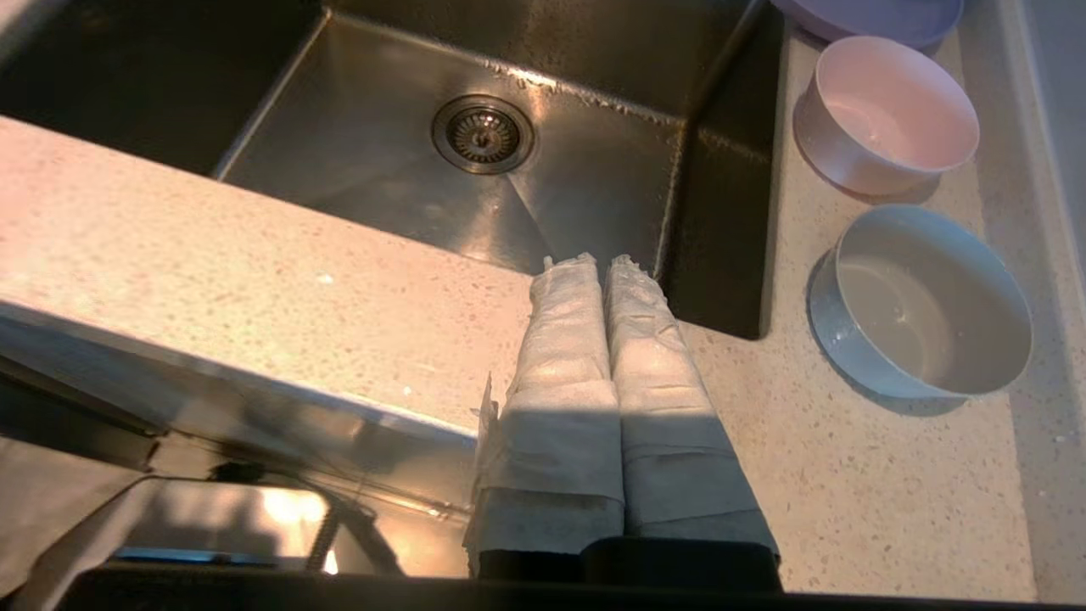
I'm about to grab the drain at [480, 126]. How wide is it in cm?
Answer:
11.8
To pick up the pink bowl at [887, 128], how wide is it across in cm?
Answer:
12.3
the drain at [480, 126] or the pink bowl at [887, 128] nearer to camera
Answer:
pink bowl
